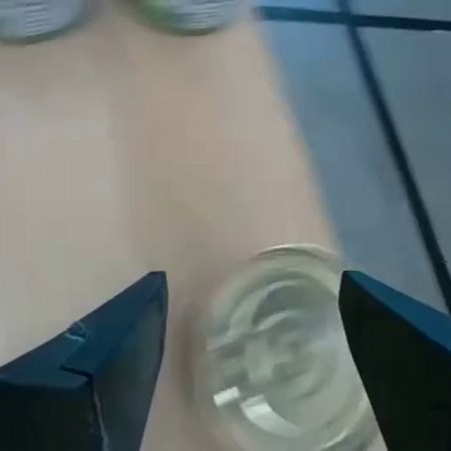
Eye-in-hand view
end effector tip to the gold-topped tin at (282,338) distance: 6.6cm
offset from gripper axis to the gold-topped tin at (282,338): right 1.3cm, down 4.7cm
